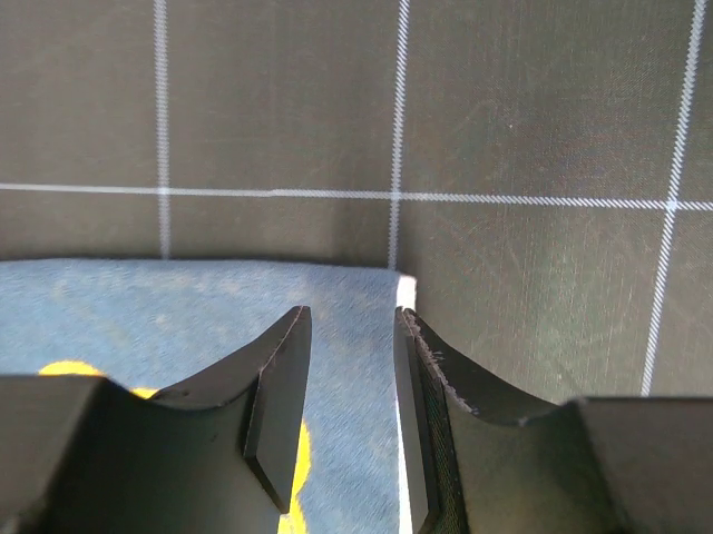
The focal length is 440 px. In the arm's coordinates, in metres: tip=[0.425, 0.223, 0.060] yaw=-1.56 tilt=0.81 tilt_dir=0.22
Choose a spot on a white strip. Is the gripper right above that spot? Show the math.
White strip: at (692, 41)
Spot straight below the gripper: (372, 299)
Error right in the picture ≈ 0.115 m
Error up in the picture ≈ 0.098 m
Picture right, in the arm's axes = (cos(yaw), sin(yaw)) = (cos(-1.56), sin(-1.56)) = (0.011, -1.000)
Picture up, in the arm's axes = (-sin(yaw), cos(yaw)) = (1.000, 0.011)
Move = error right × picture right + error up × picture up = 0.115 × (0.011, -1.000) + 0.098 × (1.000, 0.011) = (0.099, -0.114) m
Goal = tip + move = (0.425, 0.223) + (0.099, -0.114) = (0.524, 0.109) m
Distance to move = √(0.099² + (-0.114)²) = 0.151 m
Lined up (within 0.02 m)? 0.151 ≥ 0.02, so no
